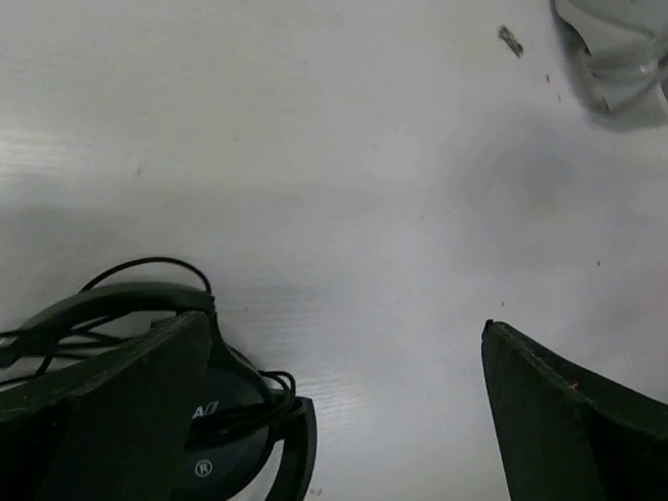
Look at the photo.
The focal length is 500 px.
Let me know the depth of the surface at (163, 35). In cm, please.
24.1 cm
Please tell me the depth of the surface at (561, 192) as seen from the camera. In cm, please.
41.1 cm
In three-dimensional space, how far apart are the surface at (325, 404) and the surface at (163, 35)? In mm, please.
216 mm
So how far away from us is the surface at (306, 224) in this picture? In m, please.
0.288 m
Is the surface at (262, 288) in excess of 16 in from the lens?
No
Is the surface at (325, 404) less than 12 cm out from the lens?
No
